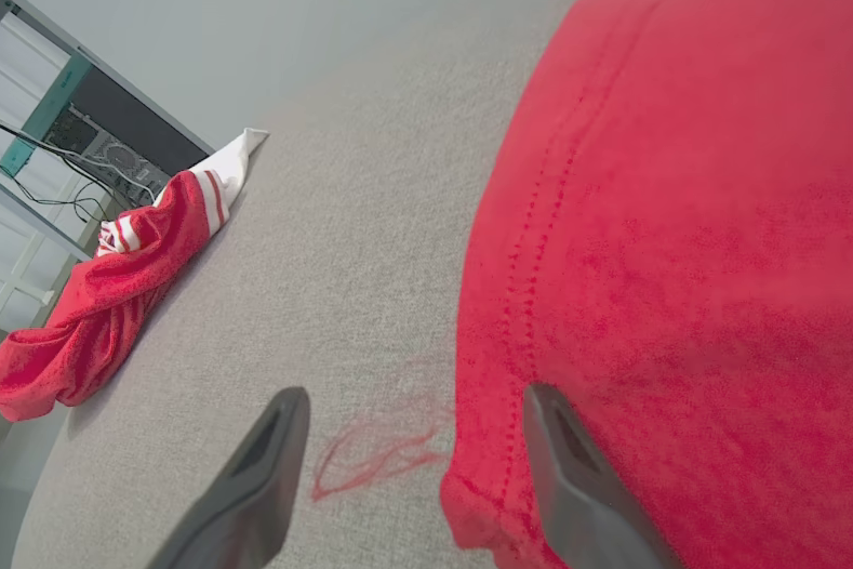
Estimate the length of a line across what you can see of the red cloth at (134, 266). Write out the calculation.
Physical span ≈ 22.4 cm
Edges: (6, 418), (212, 176)
Span in the image = sqrt((212 - 6)^2 + (418 - 176)^2) = 318 px
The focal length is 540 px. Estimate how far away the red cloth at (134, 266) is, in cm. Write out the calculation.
Depth = focal length * physical span / span in the image = 540 * 22.4 / 318 = 38.0 cm
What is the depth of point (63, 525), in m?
0.318
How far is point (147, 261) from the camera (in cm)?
35.3
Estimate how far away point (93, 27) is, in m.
0.747
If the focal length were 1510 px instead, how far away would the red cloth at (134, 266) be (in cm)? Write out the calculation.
Depth = focal length * physical span / span in the image = 1510 * 22.4 / 318 = 106.4 cm
